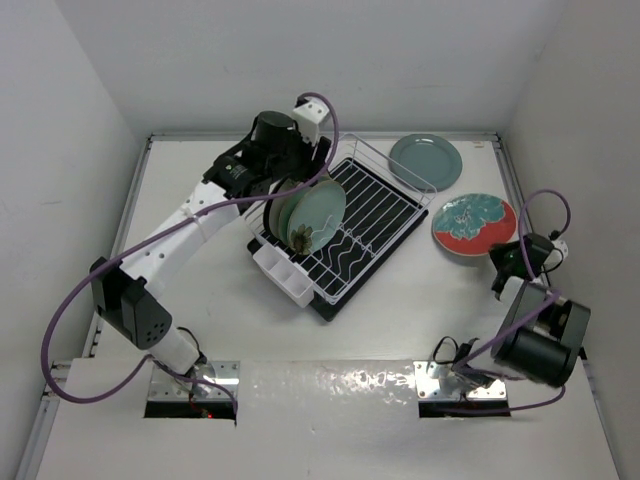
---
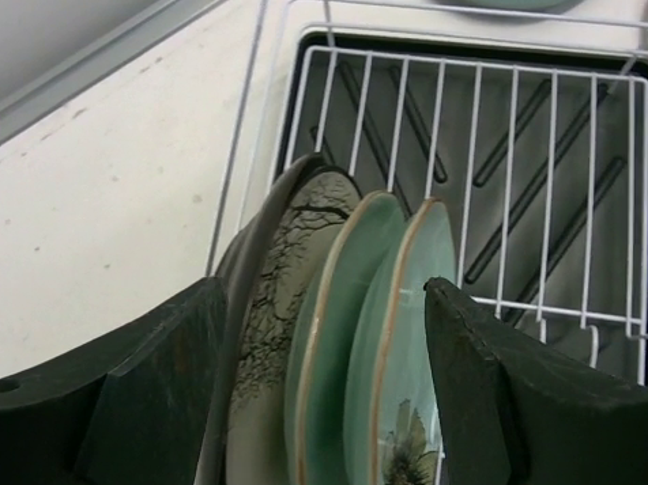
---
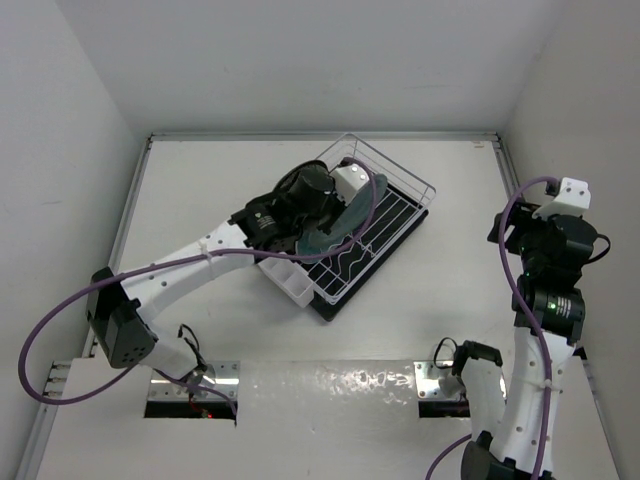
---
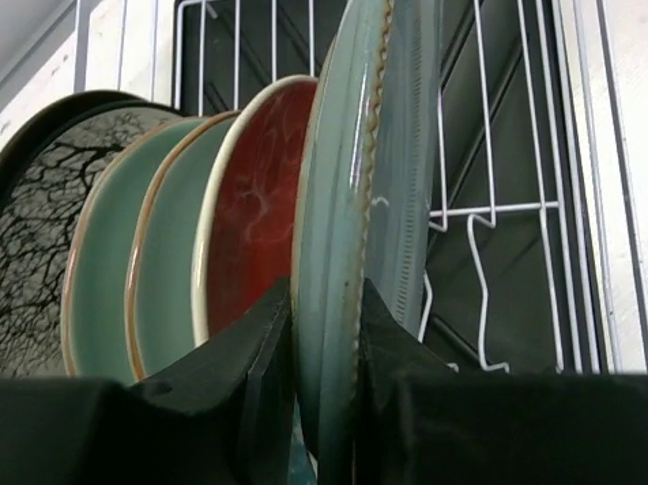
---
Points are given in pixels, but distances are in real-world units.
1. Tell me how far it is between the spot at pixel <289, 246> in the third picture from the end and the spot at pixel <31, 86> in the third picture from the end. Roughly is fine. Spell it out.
Forty-two centimetres
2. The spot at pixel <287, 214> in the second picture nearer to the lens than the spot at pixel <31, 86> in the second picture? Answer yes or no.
Yes
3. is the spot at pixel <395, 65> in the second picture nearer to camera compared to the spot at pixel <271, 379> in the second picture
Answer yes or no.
No
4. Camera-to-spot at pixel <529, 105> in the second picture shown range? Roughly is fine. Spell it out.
Forty-three centimetres
